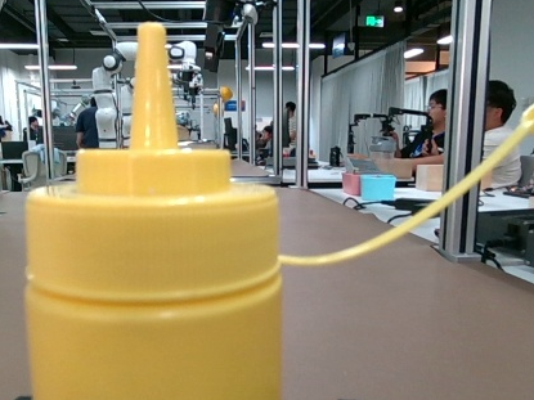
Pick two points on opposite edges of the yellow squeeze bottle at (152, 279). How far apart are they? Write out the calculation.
True span ≈ 5.6 cm
Opposite edges: (28, 279), (279, 279)
Span in pixels = 279 − 28 = 251 px
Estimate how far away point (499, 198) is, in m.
1.611
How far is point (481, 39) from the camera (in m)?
0.711
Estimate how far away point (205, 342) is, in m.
0.102
